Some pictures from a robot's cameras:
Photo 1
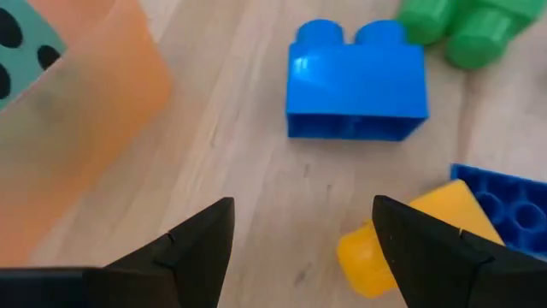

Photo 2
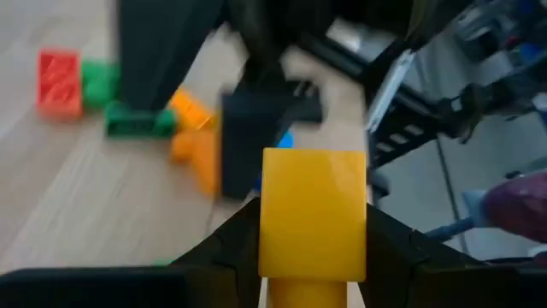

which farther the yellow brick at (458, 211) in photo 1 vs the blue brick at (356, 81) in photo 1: the blue brick
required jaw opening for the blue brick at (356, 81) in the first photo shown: 0.07 m
